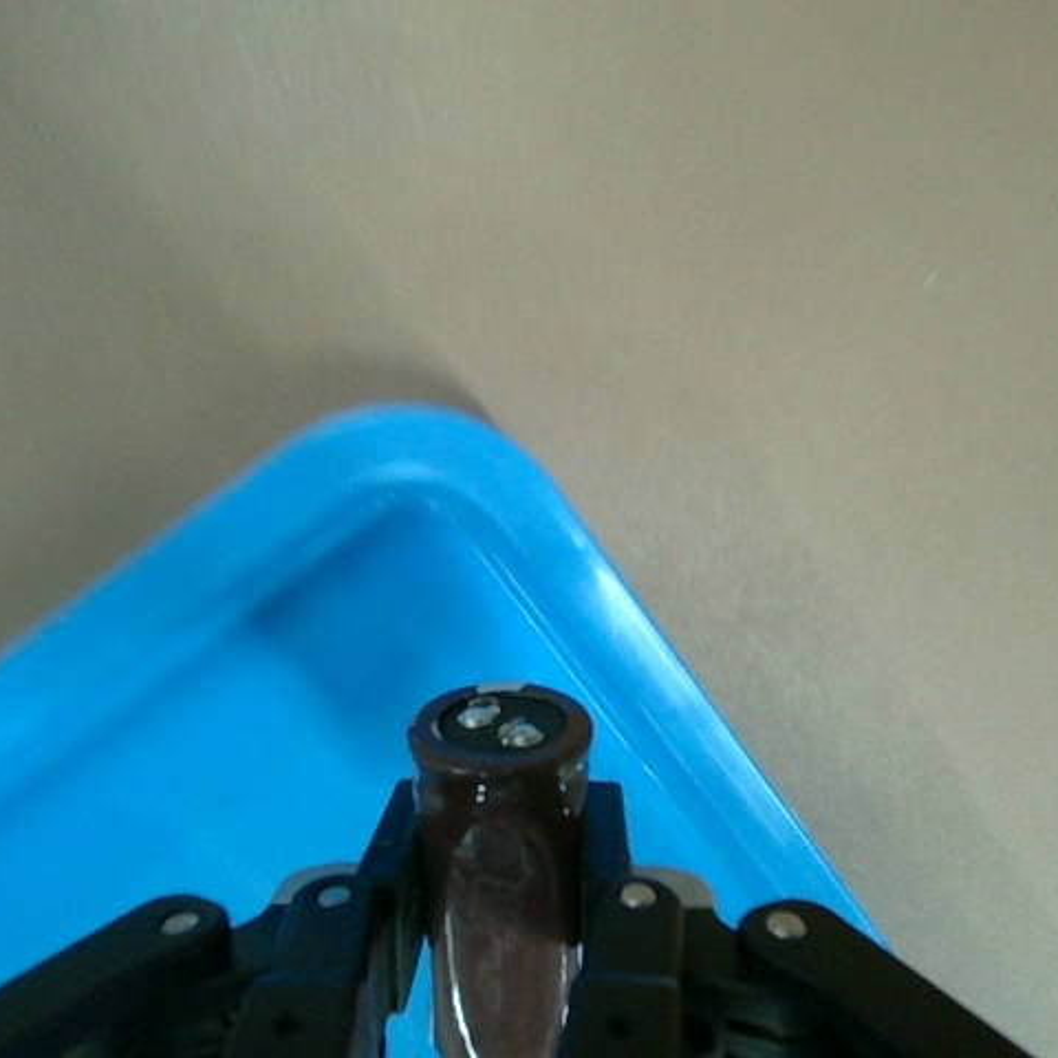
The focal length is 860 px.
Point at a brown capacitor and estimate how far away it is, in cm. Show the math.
Position in the image: (501, 750)
Edge pixels: (424, 871), (576, 871)
Span in the image = 576 - 424 = 152 px
Actual span ~ 2.4 cm
Depth = focal length * actual span / span in the image = 860 * 2.4 / 152 = 13.6 cm
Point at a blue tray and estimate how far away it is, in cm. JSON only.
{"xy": [192, 732], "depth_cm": 20.1}
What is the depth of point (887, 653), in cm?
22.1
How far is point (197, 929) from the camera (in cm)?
10.9
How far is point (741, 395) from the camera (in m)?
0.20
